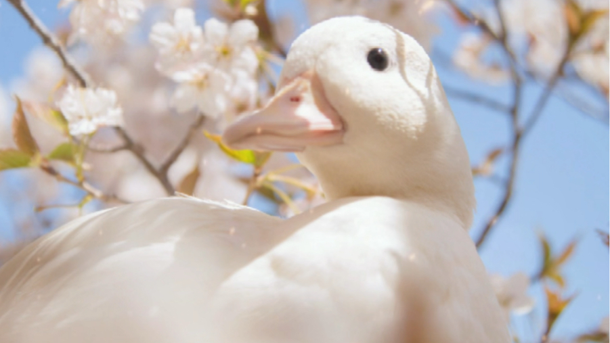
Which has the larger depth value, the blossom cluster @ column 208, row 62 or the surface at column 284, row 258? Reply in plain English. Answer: My answer is the blossom cluster @ column 208, row 62.
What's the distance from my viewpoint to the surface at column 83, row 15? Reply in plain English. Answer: It's 41.8 cm away.
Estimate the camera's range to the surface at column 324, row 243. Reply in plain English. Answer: 29.7 cm, roughly.
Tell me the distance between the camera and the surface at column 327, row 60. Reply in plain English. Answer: It's about 32.4 cm away.
